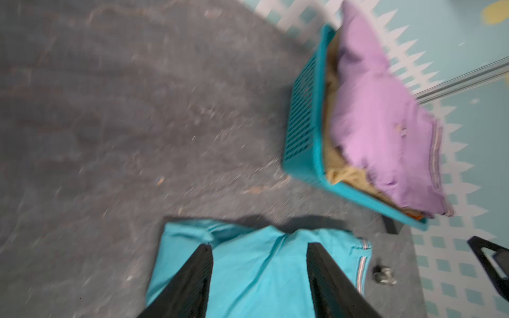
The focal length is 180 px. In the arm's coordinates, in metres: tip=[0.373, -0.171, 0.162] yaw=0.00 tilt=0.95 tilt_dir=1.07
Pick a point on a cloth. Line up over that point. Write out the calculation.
Cloth: at (258, 281)
Going straight down, the gripper lands at: (189, 236)
Error right in the image ≈ 0.082 m
Error up in the image ≈ -0.049 m
Image right, in the arm's axes = (cos(yaw), sin(yaw)) = (cos(0.00), sin(0.00)) = (1.000, 0.000)
Image up, in the arm's axes = (-sin(yaw), cos(yaw)) = (0.000, 1.000)
Move = error right × image right + error up × image up = 0.082 × (1.000, 0.000) + (-0.049) × (0.000, 1.000) = (0.082, -0.049) m
Target = tip + move = (0.373, -0.171) + (0.082, -0.049) = (0.455, -0.220) m
Length of the move = √(0.082² + (-0.049)²) = 0.096 m
Lined up before moving (within 0.02 m)? 0.096 ≥ 0.02, so no
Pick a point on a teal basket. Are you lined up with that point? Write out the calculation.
Teal basket: at (303, 157)
Going straight down, the gripper lands at: (189, 236)
Error right in the image ≈ 0.127 m
Error up in the image ≈ 0.094 m
Image right, in the arm's axes = (cos(yaw), sin(yaw)) = (cos(0.00), sin(0.00)) = (1.000, 0.000)
Image up, in the arm's axes = (-sin(yaw), cos(yaw)) = (0.000, 1.000)
Move = error right × image right + error up × image up = 0.127 × (1.000, 0.000) + 0.094 × (0.000, 1.000) = (0.127, 0.094) m
Target = tip + move = (0.373, -0.171) + (0.127, 0.094) = (0.500, -0.077) m
Length of the move = √(0.127² + 0.094²) = 0.158 m
Lined up (within 0.02 m)? 0.158 ≥ 0.02, so no
